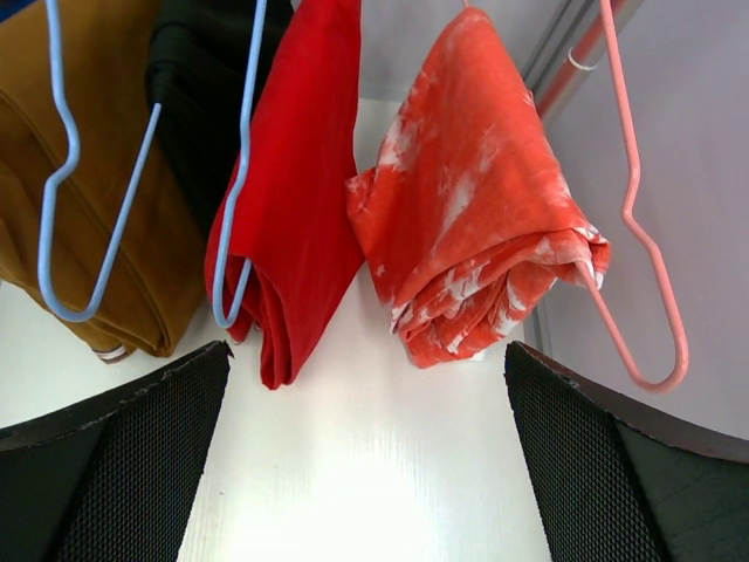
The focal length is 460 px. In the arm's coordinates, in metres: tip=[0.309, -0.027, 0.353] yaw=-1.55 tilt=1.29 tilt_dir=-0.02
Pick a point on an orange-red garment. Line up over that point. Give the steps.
Orange-red garment: pixel (469, 223)
Spot straight below the gripper: (318, 441)
Offset right in the picture: about 0.080 m
Offset up in the picture: about 0.113 m
Picture right, in the arm's axes = (cos(yaw), sin(yaw)) = (cos(-1.55), sin(-1.55)) = (0.021, -1.000)
Picture up, in the arm's axes = (-sin(yaw), cos(yaw)) = (1.000, 0.021)
Move = offset right * picture right + offset up * picture up = 0.080 * (0.021, -1.000) + 0.113 * (1.000, 0.021) = (0.115, -0.078) m
Goal = tip + move = (0.309, -0.027) + (0.115, -0.078) = (0.424, -0.105) m
Distance to move = sqrt(0.115^2 + (-0.078)^2) = 0.139 m
Lined up already (within 0.02 m)? 0.139 >= 0.02, so no
